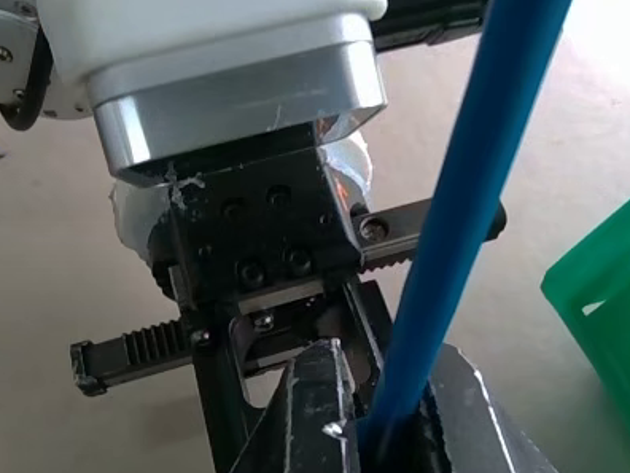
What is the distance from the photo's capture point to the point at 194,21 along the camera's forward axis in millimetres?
89

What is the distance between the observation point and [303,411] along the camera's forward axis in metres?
0.069

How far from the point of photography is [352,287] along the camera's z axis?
14.2 cm

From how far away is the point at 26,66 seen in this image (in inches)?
7.26

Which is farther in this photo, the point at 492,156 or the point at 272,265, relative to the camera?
the point at 272,265

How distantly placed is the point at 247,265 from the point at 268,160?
2.4 centimetres

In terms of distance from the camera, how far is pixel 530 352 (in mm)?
197

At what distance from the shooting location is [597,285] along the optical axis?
0.158 meters

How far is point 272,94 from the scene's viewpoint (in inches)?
3.81

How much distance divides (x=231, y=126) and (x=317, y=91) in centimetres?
1.4

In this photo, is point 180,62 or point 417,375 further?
point 180,62

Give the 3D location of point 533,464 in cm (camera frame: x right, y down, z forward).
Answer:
(2.3, 2.4, 6.5)

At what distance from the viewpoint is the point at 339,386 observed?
7.3cm

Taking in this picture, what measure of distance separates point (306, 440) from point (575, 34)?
1.008 feet

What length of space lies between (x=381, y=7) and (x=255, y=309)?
0.070m

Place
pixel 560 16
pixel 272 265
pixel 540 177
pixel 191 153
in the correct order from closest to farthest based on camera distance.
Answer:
pixel 560 16, pixel 191 153, pixel 272 265, pixel 540 177

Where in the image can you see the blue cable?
[492, 144]

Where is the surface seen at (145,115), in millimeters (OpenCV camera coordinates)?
(-25, -18, 94)
